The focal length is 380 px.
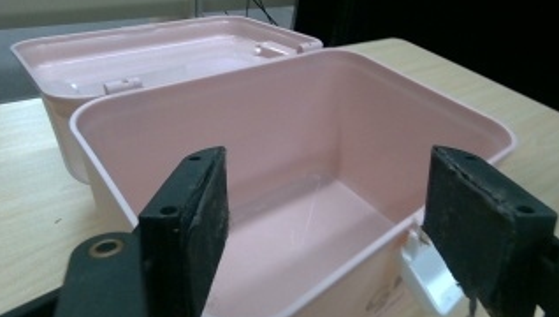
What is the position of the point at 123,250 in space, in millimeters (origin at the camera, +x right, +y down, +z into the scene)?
(-26, 16, 66)

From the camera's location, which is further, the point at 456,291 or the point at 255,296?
the point at 255,296

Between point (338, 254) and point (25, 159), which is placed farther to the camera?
point (25, 159)

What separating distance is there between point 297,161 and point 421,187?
11.0 centimetres

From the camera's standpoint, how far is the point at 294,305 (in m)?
0.124

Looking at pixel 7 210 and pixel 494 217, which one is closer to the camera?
pixel 494 217

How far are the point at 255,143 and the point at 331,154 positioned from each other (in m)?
0.086

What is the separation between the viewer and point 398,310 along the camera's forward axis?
0.267 meters

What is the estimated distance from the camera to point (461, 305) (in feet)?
0.916

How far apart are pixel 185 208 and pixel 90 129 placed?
0.160 meters

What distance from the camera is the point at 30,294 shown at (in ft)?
0.834

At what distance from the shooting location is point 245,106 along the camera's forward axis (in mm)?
275

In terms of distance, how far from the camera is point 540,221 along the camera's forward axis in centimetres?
6.6

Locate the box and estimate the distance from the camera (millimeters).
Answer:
(303, 120), 322 millimeters

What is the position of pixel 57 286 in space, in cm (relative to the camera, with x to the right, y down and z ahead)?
(-14.7, 8.4, 26.1)

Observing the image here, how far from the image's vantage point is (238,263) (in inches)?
11.38

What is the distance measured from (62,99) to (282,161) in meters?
0.171

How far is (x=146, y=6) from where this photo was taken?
1.555m
